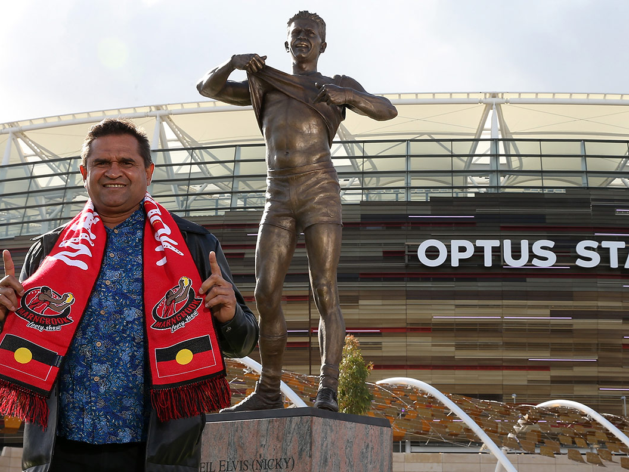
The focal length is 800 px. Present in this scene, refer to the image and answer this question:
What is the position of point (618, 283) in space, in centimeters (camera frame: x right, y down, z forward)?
(1219, 189, 3154)

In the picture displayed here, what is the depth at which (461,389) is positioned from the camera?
31.4m

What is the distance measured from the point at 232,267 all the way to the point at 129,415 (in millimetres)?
30252

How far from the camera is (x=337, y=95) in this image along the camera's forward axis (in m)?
6.11

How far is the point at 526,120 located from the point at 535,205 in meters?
9.93

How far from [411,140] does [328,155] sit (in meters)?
28.7

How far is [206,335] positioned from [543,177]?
33435 mm

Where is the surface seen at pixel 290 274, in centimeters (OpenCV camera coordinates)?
(-96, 155, 3236)

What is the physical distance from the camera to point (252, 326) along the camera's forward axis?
3.18 meters

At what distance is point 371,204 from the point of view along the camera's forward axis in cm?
3288

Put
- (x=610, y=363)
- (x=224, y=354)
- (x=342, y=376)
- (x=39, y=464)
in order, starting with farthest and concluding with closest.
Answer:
(x=610, y=363)
(x=342, y=376)
(x=224, y=354)
(x=39, y=464)

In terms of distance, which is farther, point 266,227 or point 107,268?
point 266,227

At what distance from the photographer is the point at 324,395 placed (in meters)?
5.85

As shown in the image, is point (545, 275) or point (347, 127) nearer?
point (545, 275)

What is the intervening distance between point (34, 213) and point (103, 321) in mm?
36210

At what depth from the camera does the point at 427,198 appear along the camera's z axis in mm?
33172

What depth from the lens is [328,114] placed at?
6562 mm

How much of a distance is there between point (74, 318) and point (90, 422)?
1.26 ft

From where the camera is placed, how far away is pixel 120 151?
3.30m

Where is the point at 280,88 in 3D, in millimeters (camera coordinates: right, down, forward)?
(-279, -1215, 6560)

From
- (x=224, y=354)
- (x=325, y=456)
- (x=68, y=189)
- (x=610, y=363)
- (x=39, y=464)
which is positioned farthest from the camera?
(x=68, y=189)

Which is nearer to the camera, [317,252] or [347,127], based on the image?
[317,252]
